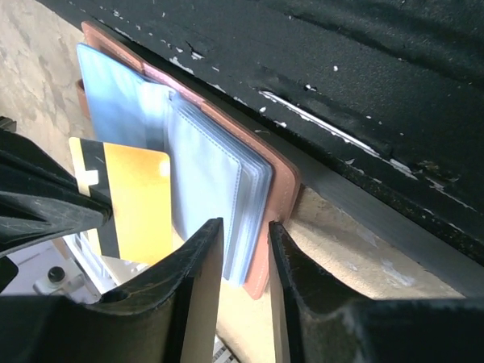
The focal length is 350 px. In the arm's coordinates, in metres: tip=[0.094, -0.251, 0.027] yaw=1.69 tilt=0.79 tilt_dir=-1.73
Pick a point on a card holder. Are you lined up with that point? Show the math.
Card holder: pixel (285, 185)
Going straight down, the gripper lands at: (255, 221)
Error right in the image ≈ 0.009 m
Error up in the image ≈ 0.020 m
Image right, in the arm's axes = (cos(yaw), sin(yaw)) = (cos(1.69), sin(1.69)) = (-0.119, 0.993)
Image up, in the arm's axes = (-sin(yaw), cos(yaw)) = (-0.993, -0.119)
Move = error right × image right + error up × image up = 0.009 × (-0.119, 0.993) + 0.020 × (-0.993, -0.119) = (-0.021, 0.007) m
Target = tip + move = (0.094, -0.251) + (-0.021, 0.007) = (0.073, -0.244) m
Distance to move = √((-0.021)² + 0.007²) = 0.022 m
Lined up (within 0.02 m)? 0.022 ≥ 0.02, so no
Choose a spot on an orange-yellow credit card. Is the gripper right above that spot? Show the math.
Orange-yellow credit card: pixel (121, 171)
Going straight down, the gripper lands at: (255, 221)
Error right in the image ≈ -0.079 m
Error up in the image ≈ -0.003 m
Image right, in the arm's axes = (cos(yaw), sin(yaw)) = (cos(1.69), sin(1.69)) = (-0.119, 0.993)
Image up, in the arm's axes = (-sin(yaw), cos(yaw)) = (-0.993, -0.119)
Move = error right × image right + error up × image up = -0.079 × (-0.119, 0.993) + (-0.003) × (-0.993, -0.119) = (0.012, -0.078) m
Target = tip + move = (0.094, -0.251) + (0.012, -0.078) = (0.106, -0.329) m
Distance to move = √(0.012² + (-0.078)²) = 0.079 m
Lined up (within 0.02 m)? 0.079 ≥ 0.02, so no
